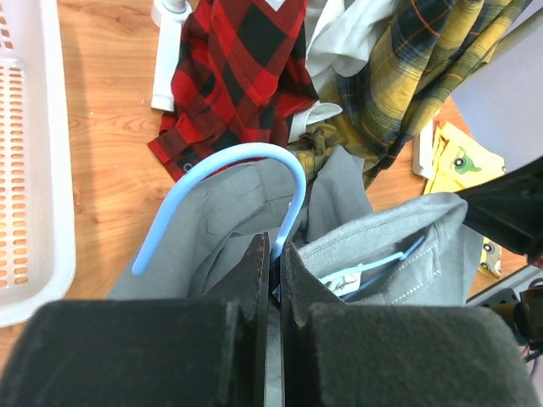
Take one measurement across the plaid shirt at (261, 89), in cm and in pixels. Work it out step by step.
True size ≈ 18.3 cm
Edges: (172, 89), (314, 89)
Size in pixels = 314 − 172 = 142 px
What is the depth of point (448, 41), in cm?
36.7
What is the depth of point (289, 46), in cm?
28.5
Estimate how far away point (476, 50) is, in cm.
45.0
